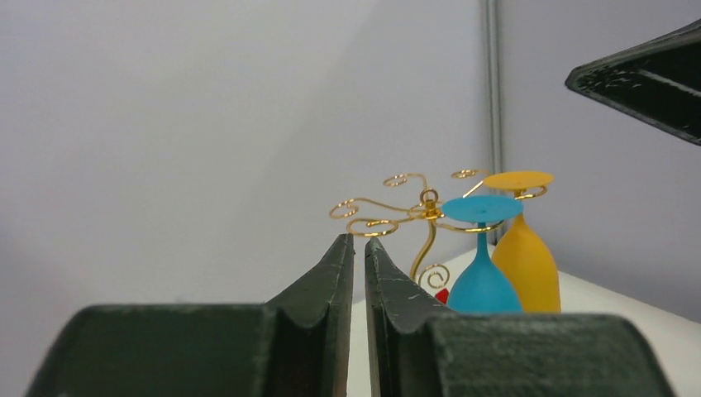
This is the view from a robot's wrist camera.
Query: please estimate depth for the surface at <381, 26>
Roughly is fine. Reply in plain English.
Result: The z-distance from the camera to the surface at <381, 26> is 74 cm.
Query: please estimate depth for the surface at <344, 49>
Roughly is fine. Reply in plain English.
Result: The z-distance from the camera to the surface at <344, 49> is 71 cm.
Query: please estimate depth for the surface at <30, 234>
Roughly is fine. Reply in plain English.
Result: The z-distance from the camera to the surface at <30, 234> is 53 cm.
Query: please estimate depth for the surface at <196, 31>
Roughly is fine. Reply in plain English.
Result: The z-distance from the camera to the surface at <196, 31> is 58 cm.
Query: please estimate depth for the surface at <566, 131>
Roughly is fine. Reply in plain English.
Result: The z-distance from the camera to the surface at <566, 131> is 79 cm.
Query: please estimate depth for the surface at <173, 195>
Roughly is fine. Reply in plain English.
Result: The z-distance from the camera to the surface at <173, 195> is 61 cm.
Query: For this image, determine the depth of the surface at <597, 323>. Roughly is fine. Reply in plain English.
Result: Judging by eye, the surface at <597, 323> is 3 cm from the camera.
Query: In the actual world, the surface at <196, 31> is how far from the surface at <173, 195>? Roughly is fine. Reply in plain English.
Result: As the crow flies, the surface at <196, 31> to the surface at <173, 195> is 28 cm.
